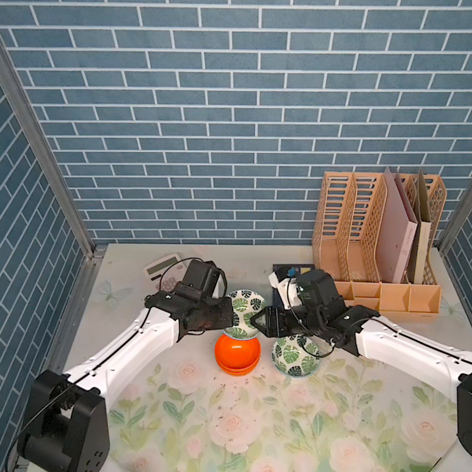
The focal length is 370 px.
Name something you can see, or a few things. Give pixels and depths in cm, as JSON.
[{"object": "tan folder", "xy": [422, 252], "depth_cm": 94.8}, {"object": "pink folder", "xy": [396, 250], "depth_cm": 97.5}]
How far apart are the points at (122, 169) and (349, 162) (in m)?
0.635
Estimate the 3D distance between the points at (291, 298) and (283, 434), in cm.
32.6
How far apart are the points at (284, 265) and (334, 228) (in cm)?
20.4
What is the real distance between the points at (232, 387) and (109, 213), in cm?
66.9
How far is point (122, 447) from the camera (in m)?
0.837
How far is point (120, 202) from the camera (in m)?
1.126
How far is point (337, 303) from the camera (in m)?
0.685
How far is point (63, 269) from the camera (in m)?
1.122
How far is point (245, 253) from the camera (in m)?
1.226
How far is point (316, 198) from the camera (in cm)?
112.4
